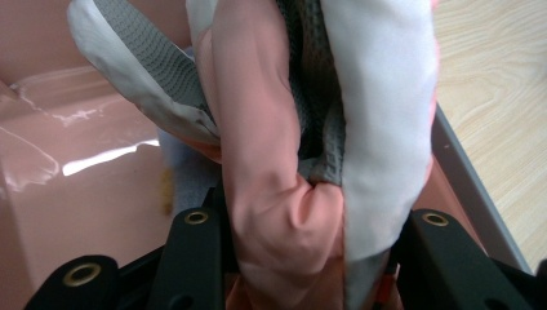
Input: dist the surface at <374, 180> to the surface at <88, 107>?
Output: 17 cm or so.
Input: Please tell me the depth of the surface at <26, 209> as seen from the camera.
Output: Approximately 14 cm.
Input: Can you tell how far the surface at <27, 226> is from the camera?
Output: That's 14 cm.
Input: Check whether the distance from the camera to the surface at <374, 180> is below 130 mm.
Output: Yep.
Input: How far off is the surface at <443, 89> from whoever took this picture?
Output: The depth is 27 cm.
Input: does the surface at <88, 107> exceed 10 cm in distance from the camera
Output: Yep.
